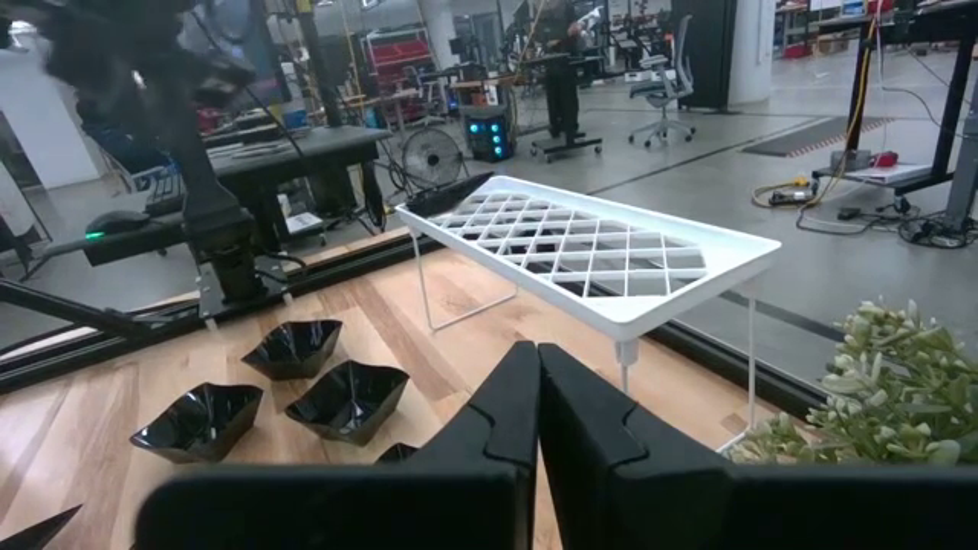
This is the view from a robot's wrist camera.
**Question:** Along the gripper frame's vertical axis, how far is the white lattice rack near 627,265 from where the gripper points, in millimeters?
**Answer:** 54 mm down

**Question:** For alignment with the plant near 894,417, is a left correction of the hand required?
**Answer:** no

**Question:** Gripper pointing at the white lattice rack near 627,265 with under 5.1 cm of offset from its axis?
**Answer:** no

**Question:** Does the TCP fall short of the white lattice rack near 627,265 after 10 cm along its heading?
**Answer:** yes

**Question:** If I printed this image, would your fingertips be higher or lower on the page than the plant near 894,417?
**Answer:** higher

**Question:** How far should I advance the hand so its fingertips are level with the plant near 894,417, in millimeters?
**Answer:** 17 mm

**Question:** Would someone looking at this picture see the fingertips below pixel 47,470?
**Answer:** no

